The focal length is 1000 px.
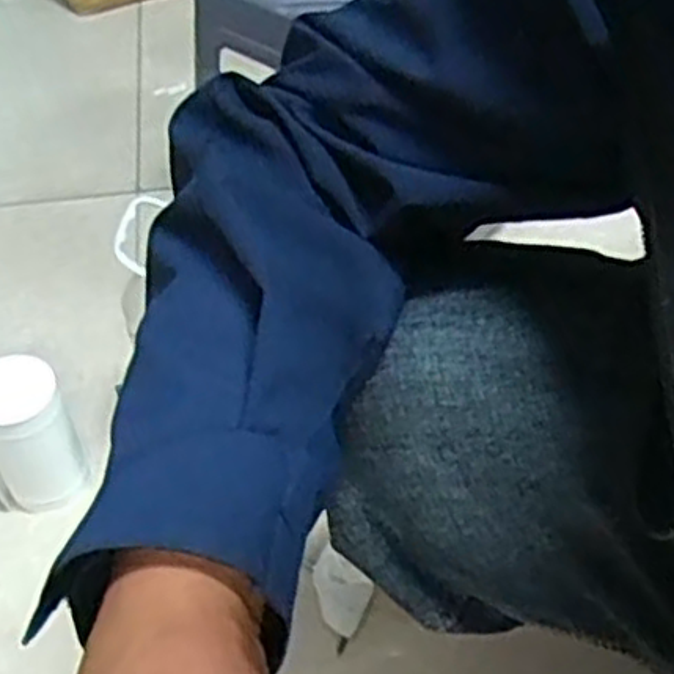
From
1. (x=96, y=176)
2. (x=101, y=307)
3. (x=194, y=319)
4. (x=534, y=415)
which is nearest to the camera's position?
(x=194, y=319)

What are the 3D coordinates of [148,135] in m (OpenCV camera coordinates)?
(-0.210, -0.222, 1.115)

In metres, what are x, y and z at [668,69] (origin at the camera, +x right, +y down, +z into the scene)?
(0.087, -0.070, 0.269)

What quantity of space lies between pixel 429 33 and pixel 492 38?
0.092 ft

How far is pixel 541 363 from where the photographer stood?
37.3 centimetres

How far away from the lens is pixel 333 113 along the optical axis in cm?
37.4

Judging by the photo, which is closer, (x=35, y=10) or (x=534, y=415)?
(x=534, y=415)

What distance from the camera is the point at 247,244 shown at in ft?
1.097

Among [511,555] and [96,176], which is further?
[96,176]

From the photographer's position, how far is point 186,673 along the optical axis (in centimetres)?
24.8

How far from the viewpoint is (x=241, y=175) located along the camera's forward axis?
35.6 centimetres

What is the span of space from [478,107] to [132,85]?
97.4 cm

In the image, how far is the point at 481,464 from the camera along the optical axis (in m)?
0.368

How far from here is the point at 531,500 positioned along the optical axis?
1.227 feet

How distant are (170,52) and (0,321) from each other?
53.8 centimetres

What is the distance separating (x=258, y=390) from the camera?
1.010ft

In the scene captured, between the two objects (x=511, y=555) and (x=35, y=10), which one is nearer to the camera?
(x=511, y=555)

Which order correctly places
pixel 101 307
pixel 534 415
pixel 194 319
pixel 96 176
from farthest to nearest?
1. pixel 96 176
2. pixel 101 307
3. pixel 534 415
4. pixel 194 319

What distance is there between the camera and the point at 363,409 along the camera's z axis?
374mm

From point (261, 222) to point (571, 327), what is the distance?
132 millimetres

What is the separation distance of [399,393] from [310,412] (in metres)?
0.062

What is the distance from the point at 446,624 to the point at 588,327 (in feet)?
0.471

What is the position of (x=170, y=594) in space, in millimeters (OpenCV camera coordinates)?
(-45, 70, 267)
